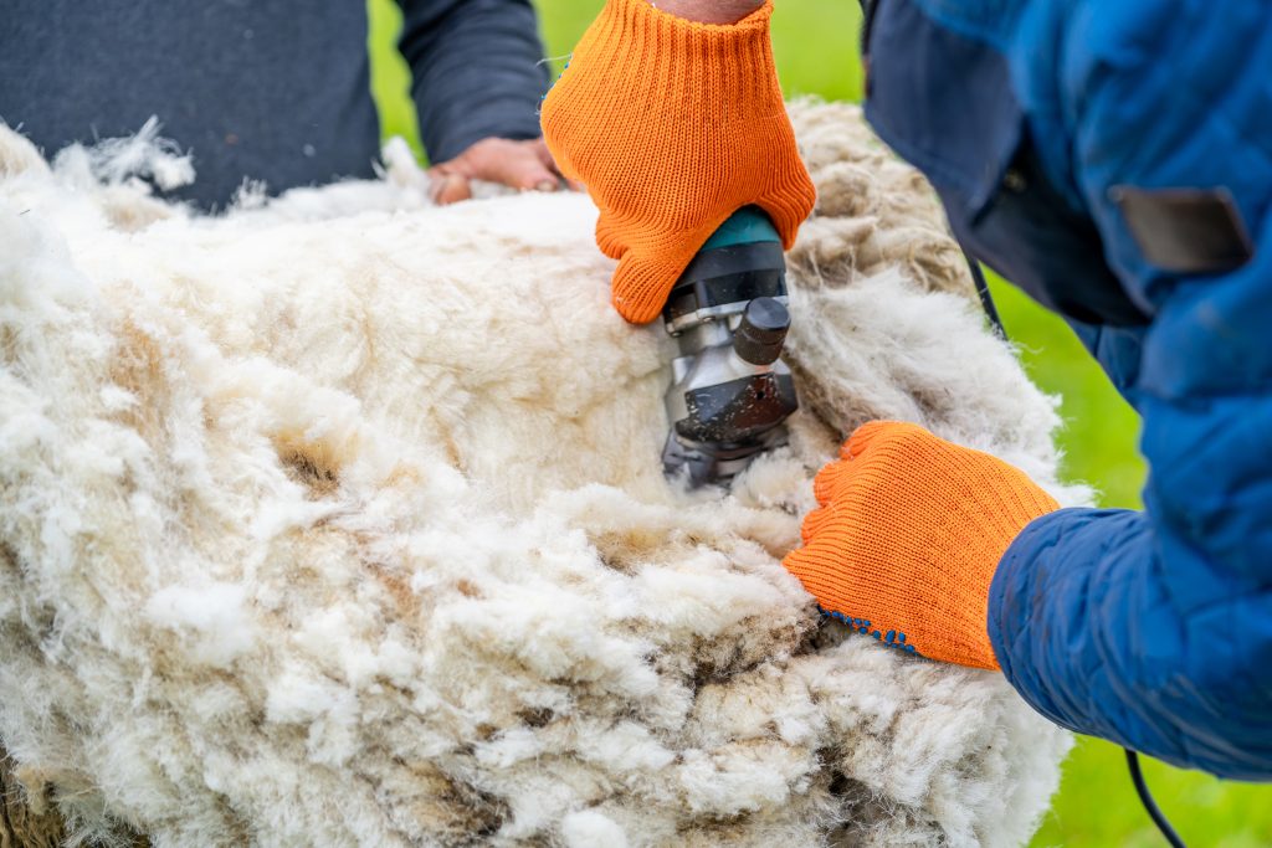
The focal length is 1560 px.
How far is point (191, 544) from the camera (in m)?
0.686
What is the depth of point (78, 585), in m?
0.666
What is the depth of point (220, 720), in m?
0.671
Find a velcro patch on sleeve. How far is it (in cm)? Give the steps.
Position in the image: (1185, 227)
Endpoints: (1109, 198), (1253, 252)
Size in pixels = √((1253 - 1109)² + (252 - 198)²) = 154 px
Real size ≈ 5.5 cm
Depth = focal length · real size / size in pixels = 1560 · 5.5 / 154 = 55.7 cm
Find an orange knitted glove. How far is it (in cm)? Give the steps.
Position in the image: (913, 538)
Endpoints: (908, 649), (918, 426)
Size in pixels = √((918 - 908)² + (649 - 426)²) = 223 px
Real size ≈ 10.9 cm
Depth = focal length · real size / size in pixels = 1560 · 10.9 / 223 = 76.3 cm
